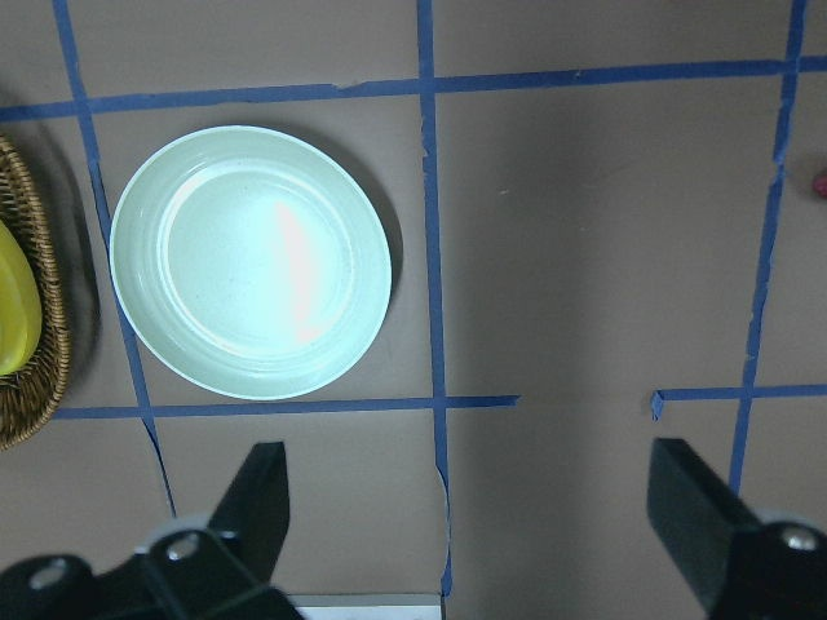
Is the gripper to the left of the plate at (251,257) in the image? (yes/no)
no
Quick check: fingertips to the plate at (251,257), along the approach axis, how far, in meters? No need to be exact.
The along-axis distance from the fingertips to the plate at (251,257) works out to 0.29 m.
